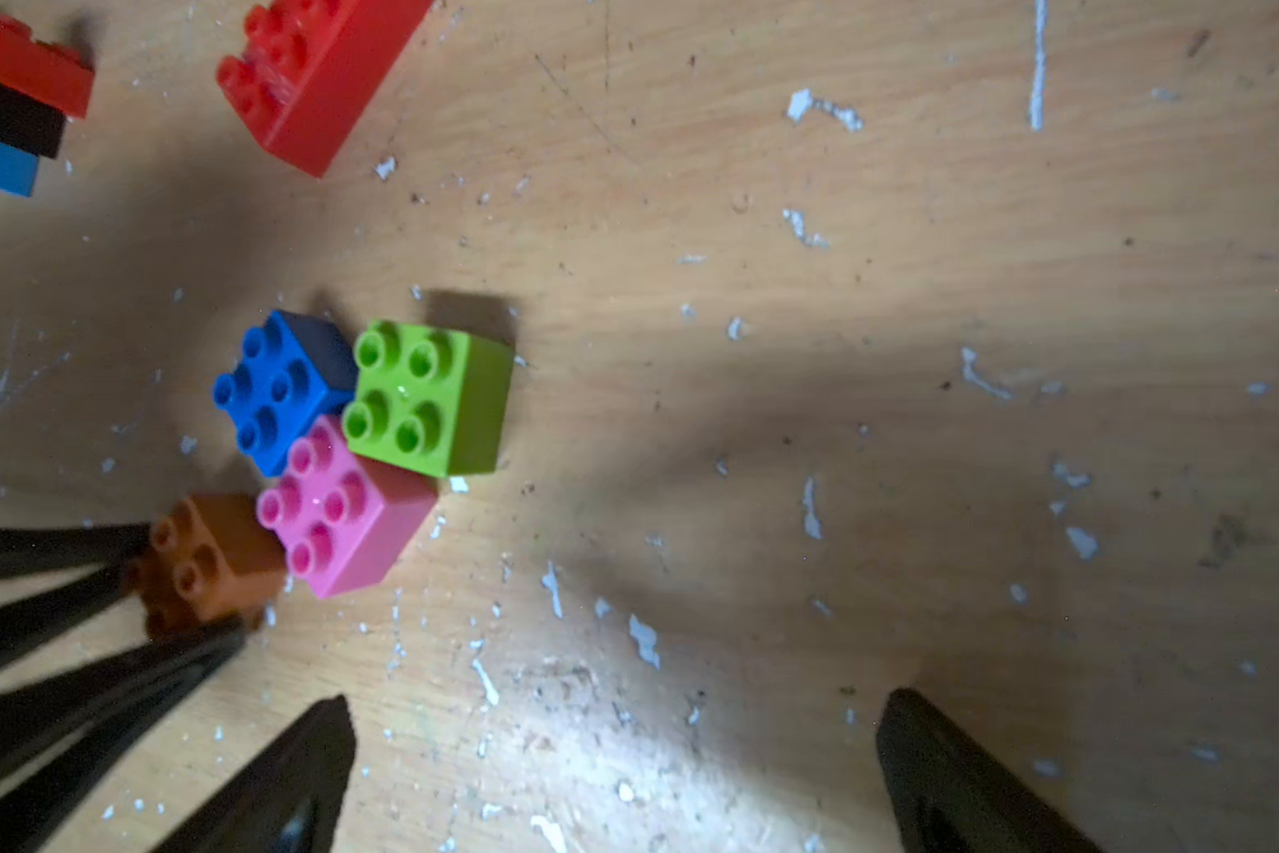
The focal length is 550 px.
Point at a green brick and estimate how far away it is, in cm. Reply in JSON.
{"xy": [424, 416], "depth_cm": 12.5}
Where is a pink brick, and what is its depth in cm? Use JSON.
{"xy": [347, 508], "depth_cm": 12.9}
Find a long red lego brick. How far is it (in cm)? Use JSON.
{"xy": [325, 41], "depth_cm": 15.4}
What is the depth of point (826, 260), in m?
0.11
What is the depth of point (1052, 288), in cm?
9.8
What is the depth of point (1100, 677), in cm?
9.1
